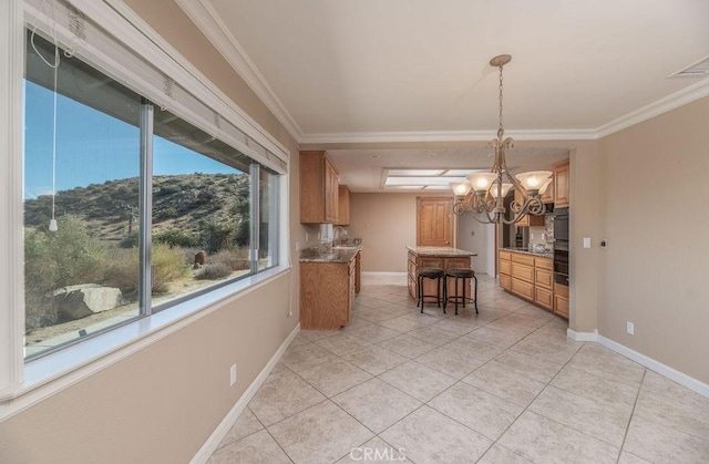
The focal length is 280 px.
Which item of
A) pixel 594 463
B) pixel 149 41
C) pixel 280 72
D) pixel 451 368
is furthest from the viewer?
pixel 451 368

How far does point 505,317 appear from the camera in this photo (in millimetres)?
4133

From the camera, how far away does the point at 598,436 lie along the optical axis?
5.72 ft

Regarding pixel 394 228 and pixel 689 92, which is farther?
pixel 394 228

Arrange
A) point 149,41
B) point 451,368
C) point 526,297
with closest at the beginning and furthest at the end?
point 149,41
point 451,368
point 526,297

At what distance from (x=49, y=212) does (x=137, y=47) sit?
0.70m

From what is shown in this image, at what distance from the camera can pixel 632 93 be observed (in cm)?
239

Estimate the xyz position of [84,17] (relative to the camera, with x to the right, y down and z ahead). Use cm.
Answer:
(-87, -70, 91)

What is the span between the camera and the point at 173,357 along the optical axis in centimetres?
131

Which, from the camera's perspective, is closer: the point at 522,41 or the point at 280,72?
the point at 522,41

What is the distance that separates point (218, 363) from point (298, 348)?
1.40m

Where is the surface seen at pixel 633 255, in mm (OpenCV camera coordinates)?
(2769, 231, 2791)

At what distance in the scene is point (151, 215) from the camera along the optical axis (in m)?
1.35

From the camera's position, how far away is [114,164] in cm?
118

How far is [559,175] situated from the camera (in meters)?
4.02

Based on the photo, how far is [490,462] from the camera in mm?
1548

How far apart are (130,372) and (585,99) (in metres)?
3.66

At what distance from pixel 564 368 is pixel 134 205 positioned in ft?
11.6

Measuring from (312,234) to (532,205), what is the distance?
10.5 ft

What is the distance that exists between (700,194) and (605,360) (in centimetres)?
169

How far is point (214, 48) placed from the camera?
1.66 metres

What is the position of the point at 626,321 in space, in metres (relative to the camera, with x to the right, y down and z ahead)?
(2.79, 0.92, 2.88)

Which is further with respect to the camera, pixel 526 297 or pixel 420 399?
pixel 526 297
